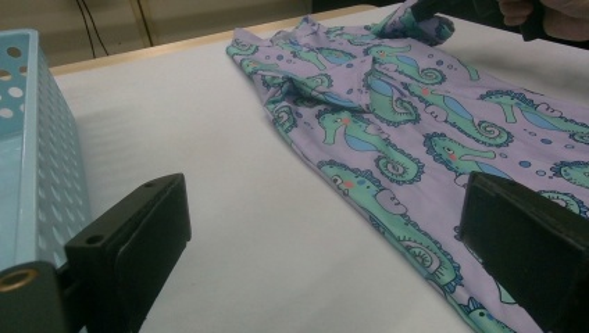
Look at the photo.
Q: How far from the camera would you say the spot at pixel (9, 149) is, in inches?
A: About 10.1 in
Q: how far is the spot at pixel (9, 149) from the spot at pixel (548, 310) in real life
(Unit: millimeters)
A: About 358 mm
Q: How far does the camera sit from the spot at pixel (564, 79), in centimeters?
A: About 37.0 cm
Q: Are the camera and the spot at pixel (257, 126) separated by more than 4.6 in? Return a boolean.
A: True
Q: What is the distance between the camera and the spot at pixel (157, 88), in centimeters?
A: About 34.9 cm
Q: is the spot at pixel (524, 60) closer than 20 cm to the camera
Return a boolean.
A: False
